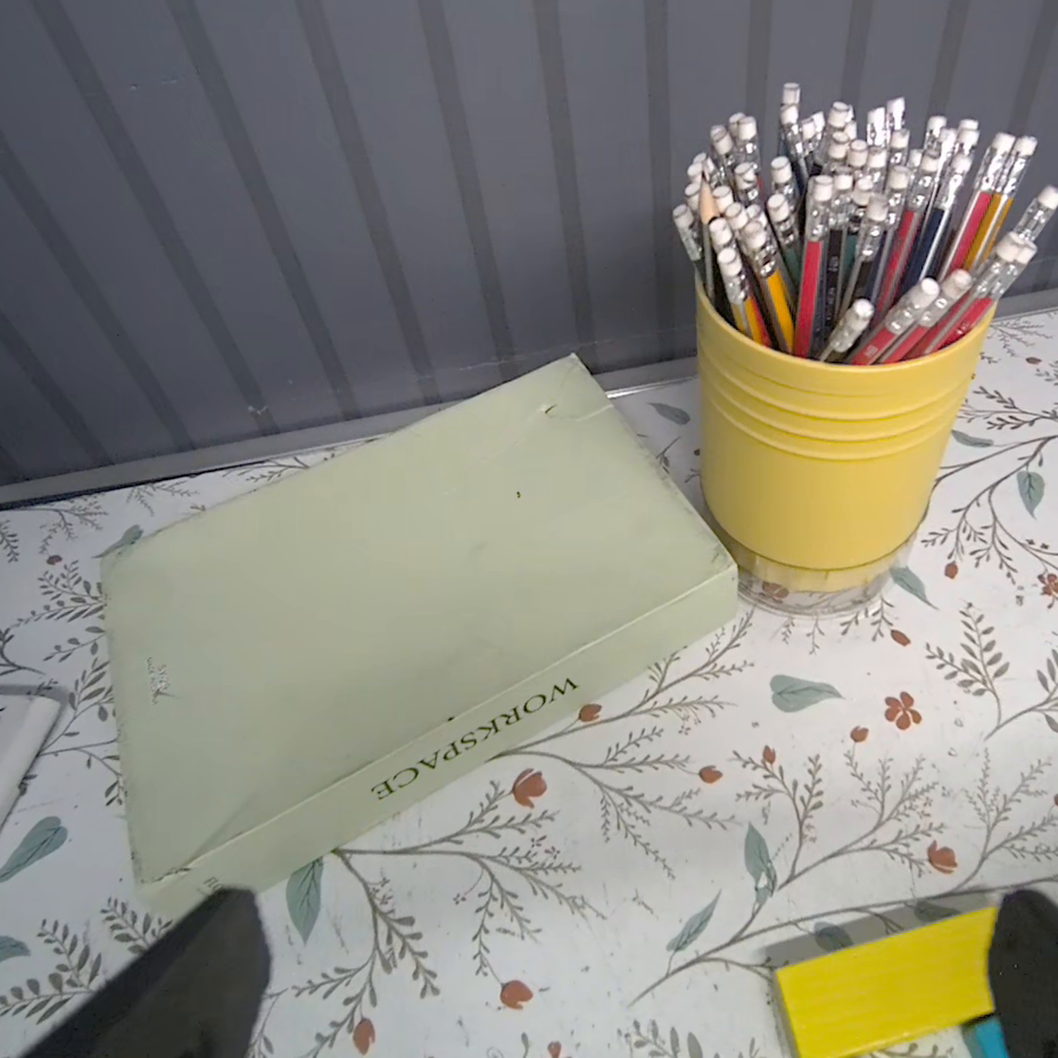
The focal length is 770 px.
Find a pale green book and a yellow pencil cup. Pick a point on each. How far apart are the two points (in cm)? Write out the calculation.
Pale green book: pixel (399, 610), depth ≈ 35.6 cm
Yellow pencil cup: pixel (824, 444), depth ≈ 29.2 cm
Difference in the image plane ≈ 19.3 cm
Depth difference = 35.6 − 29.2 = 6.4 cm
Straight-line distance = √(difference in the image plane² + depth difference²) = √(19.3² + 6.4²) = 20.3 cm
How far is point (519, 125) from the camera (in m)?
0.427
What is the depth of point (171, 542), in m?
0.387
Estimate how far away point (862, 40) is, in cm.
42.7
